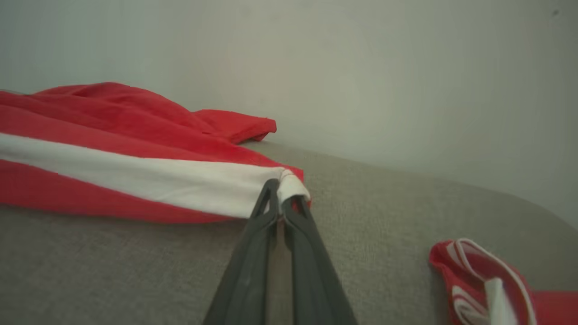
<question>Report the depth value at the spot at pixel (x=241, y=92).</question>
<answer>0.406 m or so.</answer>
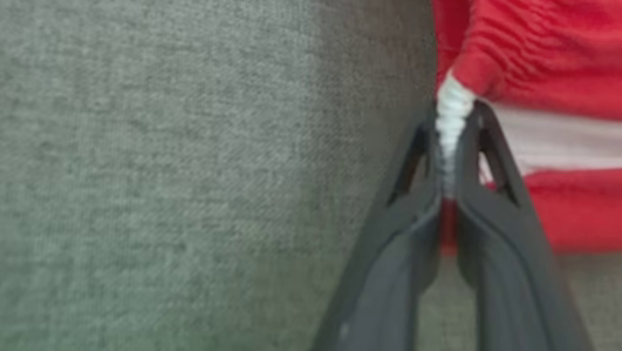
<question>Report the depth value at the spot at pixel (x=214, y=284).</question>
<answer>0.106 m or so.</answer>
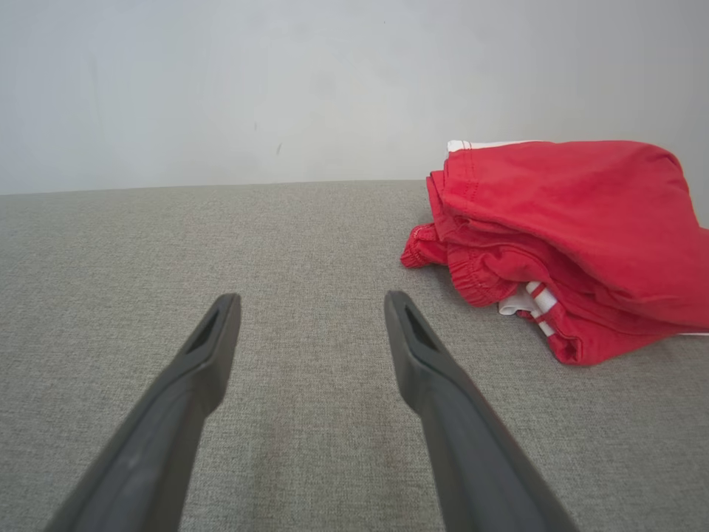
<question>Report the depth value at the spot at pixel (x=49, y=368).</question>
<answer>0.187 m or so.</answer>
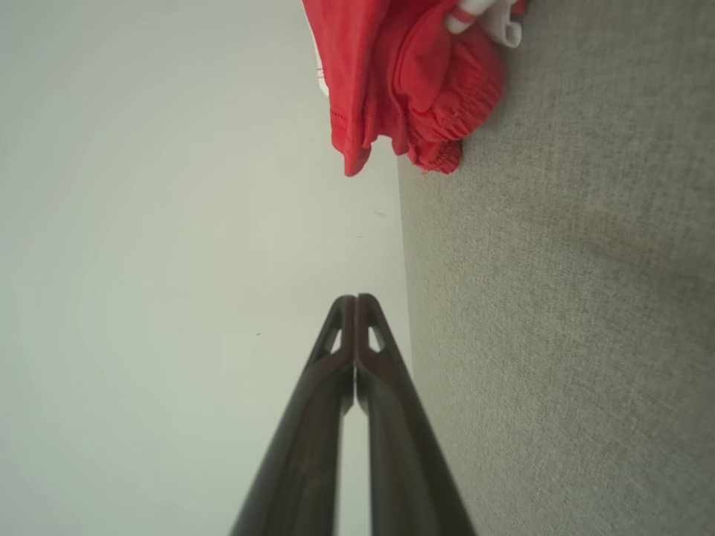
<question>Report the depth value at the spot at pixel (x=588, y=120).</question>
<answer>0.133 m or so.</answer>
